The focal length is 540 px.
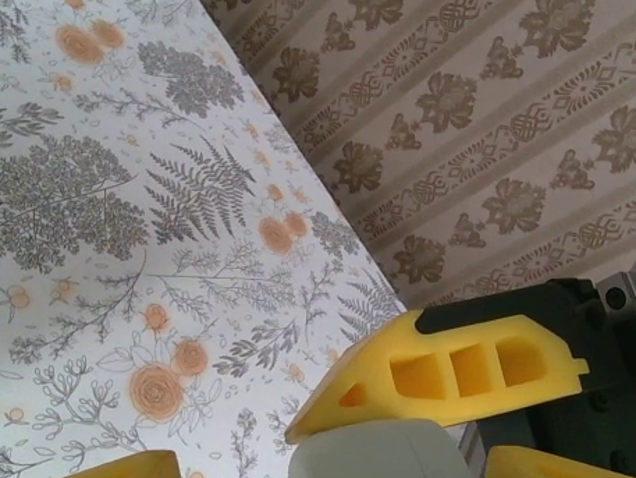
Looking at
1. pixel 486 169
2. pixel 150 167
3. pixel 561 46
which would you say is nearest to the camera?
pixel 150 167

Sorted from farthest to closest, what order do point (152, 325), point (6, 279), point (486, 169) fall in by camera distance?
point (486, 169), point (152, 325), point (6, 279)

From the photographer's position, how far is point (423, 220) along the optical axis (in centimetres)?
67.5

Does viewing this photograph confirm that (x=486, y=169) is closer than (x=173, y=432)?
No

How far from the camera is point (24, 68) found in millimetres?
422

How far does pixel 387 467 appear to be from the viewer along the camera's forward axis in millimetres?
82

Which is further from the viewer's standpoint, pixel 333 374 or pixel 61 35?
pixel 61 35

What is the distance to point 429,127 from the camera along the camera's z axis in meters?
0.637

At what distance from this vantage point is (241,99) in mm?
616

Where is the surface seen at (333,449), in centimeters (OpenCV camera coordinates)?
(0.3, 3.5, 8.7)

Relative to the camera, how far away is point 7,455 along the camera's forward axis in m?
0.283

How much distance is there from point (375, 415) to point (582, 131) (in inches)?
21.38

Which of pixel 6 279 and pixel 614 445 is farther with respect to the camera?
pixel 6 279

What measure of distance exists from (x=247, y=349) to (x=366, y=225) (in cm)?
31.7

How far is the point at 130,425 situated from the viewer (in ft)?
1.113

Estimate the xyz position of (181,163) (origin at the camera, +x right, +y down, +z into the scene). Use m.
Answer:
(-0.123, -0.067, 0.494)

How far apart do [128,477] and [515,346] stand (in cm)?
8.7

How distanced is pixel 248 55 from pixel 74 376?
512 mm

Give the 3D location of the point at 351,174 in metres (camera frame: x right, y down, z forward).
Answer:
(0.043, -0.081, 0.703)

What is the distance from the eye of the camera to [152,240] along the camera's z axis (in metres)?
0.427

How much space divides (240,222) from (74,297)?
0.186 m

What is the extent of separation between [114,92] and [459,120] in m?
0.365

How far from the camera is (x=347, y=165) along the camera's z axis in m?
0.702
